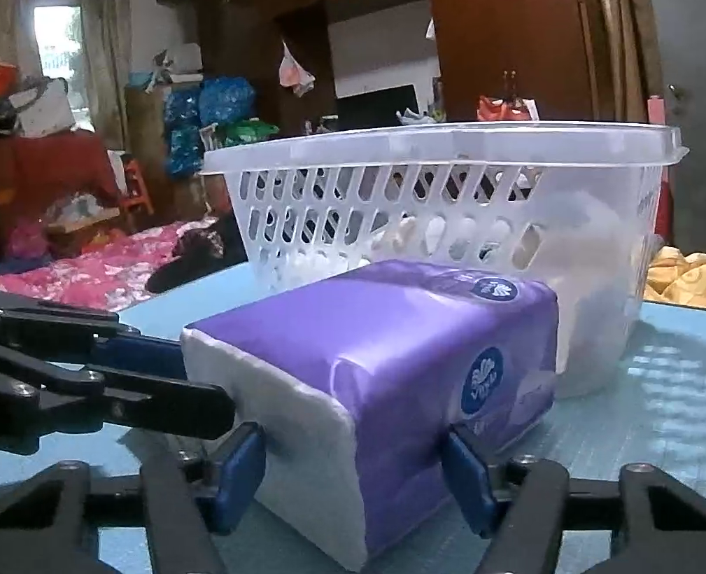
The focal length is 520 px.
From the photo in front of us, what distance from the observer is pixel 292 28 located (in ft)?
10.246

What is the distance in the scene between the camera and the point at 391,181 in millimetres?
243

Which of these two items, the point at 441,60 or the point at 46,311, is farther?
the point at 441,60

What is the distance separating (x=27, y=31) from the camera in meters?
2.756

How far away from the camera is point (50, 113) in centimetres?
266.5

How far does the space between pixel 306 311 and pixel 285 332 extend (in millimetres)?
21

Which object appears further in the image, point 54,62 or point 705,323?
point 54,62

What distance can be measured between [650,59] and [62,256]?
324.5cm

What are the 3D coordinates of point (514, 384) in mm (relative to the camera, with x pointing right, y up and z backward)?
(56, -34, -174)

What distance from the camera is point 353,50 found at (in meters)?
3.278

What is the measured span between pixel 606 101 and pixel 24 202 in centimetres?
312.1

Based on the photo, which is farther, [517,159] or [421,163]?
[421,163]

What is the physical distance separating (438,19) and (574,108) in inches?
32.60

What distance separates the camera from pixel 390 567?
6.00 inches

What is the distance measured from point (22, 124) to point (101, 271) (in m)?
1.682

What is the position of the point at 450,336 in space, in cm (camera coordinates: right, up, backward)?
(2.8, -1.4, -14.8)

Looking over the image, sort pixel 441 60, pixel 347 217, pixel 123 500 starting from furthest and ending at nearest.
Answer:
pixel 441 60, pixel 347 217, pixel 123 500

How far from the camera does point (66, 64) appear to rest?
302.5cm

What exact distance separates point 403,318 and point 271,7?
11.161 ft

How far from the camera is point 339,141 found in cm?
24.8

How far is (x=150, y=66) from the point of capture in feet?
11.504

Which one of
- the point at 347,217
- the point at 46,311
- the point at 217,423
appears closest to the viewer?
the point at 217,423

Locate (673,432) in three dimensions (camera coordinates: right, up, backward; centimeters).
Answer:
(14.2, -6.3, -19.5)
